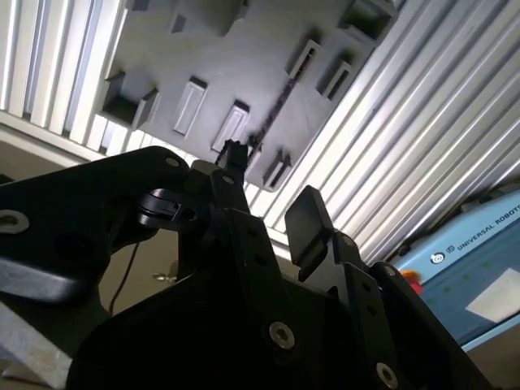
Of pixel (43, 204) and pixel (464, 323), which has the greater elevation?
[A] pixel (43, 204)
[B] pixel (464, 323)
[A] pixel (43, 204)
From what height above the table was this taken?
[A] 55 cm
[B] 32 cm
[B] 32 cm
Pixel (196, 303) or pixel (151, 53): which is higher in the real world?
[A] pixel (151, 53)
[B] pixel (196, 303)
[B] pixel (196, 303)
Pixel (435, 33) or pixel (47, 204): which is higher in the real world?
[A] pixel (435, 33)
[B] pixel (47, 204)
[B] pixel (47, 204)
